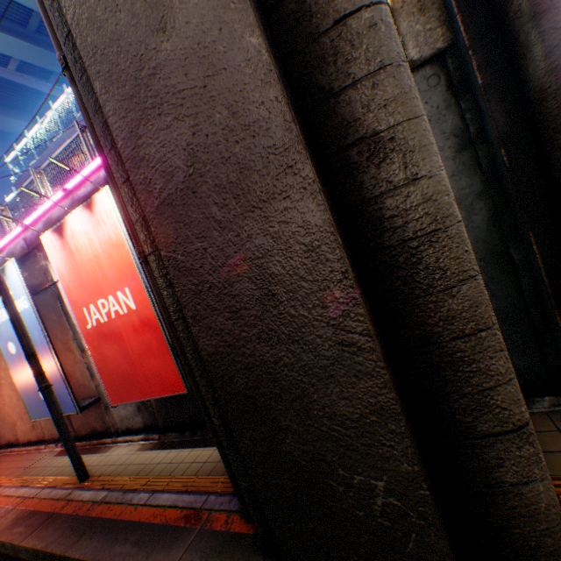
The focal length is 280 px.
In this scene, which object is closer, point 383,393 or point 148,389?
point 383,393

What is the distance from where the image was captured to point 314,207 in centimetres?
189

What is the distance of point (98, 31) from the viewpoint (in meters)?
2.30

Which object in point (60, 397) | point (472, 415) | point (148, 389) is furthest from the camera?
point (60, 397)

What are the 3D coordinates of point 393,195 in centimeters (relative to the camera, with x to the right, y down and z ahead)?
(82, -62, 204)

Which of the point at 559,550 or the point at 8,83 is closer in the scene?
the point at 559,550

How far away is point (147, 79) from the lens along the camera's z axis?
2.20 m

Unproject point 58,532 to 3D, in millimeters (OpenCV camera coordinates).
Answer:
(-4017, 4555, 5070)

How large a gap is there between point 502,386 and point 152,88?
3.49m

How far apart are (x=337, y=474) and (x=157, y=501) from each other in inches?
170

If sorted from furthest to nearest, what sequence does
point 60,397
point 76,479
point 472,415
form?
point 60,397, point 76,479, point 472,415

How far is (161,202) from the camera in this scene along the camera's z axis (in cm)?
239

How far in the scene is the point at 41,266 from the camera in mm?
7926

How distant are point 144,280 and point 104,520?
14.0 ft

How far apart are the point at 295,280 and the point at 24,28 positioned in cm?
3897

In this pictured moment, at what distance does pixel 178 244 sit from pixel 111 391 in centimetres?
609

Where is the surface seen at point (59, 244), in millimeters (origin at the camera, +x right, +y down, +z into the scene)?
(-5036, -808, 6383)

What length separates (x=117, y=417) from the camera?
26.2 ft

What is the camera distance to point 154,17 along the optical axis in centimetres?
207

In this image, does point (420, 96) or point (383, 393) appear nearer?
point (383, 393)

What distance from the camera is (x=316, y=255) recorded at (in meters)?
1.95

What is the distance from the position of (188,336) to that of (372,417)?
6.68ft

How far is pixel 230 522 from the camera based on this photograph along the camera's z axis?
3.87 metres
